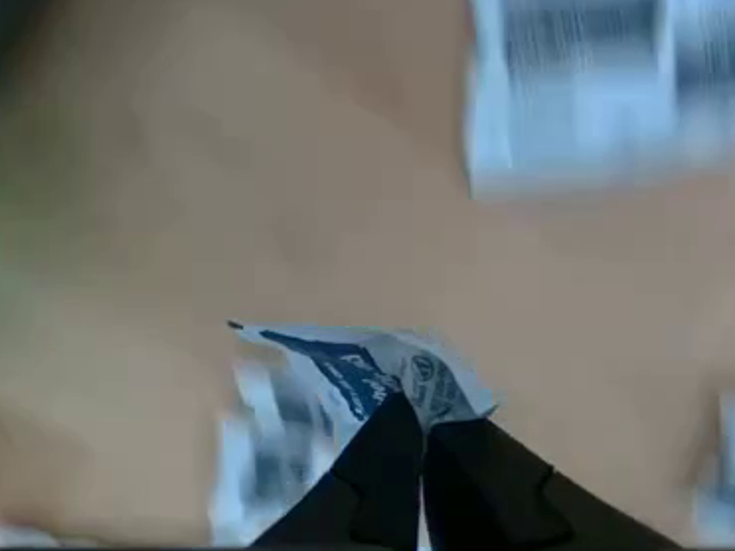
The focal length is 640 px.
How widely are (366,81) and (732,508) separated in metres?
0.18

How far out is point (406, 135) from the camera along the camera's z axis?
169mm

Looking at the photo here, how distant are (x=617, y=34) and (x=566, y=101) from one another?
19 millimetres

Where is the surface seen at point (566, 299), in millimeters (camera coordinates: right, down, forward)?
(57, 7, 186)

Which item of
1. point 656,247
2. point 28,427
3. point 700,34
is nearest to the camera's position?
point 700,34

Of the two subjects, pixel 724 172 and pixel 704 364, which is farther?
pixel 704 364

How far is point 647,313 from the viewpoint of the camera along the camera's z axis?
0.19 m

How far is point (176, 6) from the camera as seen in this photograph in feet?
0.52

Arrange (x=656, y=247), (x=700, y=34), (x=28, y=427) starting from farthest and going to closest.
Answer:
(x=28, y=427), (x=656, y=247), (x=700, y=34)

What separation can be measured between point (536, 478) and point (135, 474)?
0.17m

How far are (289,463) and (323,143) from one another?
0.335ft

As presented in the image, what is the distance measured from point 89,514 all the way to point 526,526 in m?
0.20

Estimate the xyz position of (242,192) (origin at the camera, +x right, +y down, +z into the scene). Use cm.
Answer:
(-3.4, -2.2, 17.4)

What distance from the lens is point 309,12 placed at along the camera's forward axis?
158mm

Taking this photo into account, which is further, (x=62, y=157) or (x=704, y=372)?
(x=704, y=372)

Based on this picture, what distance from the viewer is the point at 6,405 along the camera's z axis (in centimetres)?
19.9

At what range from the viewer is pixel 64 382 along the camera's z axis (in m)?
0.20

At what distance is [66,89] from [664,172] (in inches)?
6.24

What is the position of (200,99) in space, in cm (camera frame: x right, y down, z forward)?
(-4.3, -4.5, 16.5)

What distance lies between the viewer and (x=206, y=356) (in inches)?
7.58

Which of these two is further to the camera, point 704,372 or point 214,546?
point 214,546

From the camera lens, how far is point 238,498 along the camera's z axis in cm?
21.0

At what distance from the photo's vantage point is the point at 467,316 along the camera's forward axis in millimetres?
188
